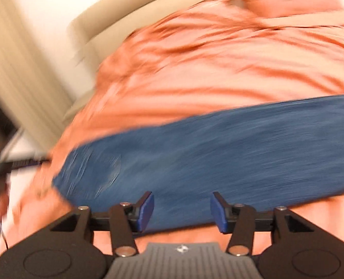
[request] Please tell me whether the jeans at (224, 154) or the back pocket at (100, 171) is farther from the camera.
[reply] The back pocket.
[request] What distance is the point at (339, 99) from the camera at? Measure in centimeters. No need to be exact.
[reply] 27 cm.
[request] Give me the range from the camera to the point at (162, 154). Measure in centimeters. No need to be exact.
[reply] 41 cm.
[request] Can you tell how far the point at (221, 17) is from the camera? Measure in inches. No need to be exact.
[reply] 29 in.
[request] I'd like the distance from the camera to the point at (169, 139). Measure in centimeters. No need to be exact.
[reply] 44 cm.
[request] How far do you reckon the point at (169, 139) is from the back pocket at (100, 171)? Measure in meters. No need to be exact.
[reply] 0.19 m.
